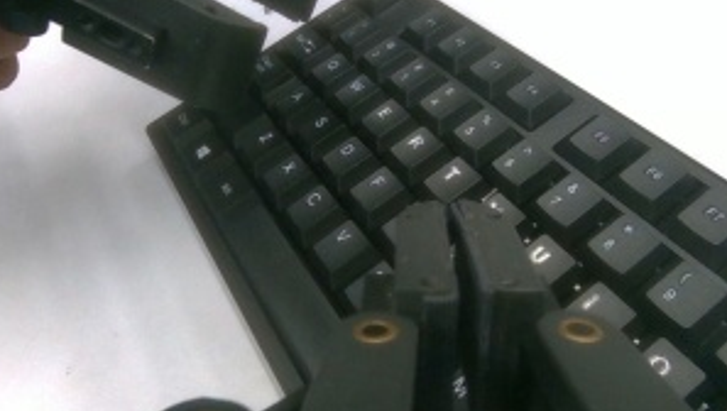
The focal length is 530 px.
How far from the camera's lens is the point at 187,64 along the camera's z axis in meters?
0.118

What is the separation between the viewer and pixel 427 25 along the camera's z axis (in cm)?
20.4

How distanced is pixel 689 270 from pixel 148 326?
0.166 m

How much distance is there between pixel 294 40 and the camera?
0.225 m

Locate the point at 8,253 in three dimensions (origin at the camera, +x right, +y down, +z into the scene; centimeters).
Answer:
(-14.3, 1.9, 22.5)

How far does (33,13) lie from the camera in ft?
0.370

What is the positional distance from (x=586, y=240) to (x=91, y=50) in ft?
0.415

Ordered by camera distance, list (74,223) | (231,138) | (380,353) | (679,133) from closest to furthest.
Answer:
(380,353) → (679,133) → (231,138) → (74,223)

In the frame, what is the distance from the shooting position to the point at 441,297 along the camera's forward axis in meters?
0.070

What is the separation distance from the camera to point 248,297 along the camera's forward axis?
164 millimetres

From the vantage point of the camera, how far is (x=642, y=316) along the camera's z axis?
12.5 cm

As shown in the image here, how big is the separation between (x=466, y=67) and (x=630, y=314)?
0.348ft

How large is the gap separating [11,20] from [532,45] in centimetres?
17.7

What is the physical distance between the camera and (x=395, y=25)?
0.707 ft

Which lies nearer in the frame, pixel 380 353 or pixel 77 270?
pixel 380 353

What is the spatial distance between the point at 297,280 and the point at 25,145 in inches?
7.27

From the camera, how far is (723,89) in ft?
0.583

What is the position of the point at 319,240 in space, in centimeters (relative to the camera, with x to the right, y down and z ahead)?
(-1.3, 1.1, 16.4)

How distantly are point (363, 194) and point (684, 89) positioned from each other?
122mm

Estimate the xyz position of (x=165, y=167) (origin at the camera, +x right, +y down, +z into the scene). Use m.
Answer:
(-0.076, -0.015, 0.210)

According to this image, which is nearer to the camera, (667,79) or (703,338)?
(703,338)

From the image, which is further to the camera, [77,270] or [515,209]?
[77,270]

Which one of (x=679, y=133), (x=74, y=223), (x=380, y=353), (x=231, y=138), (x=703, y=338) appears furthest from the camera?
(x=74, y=223)
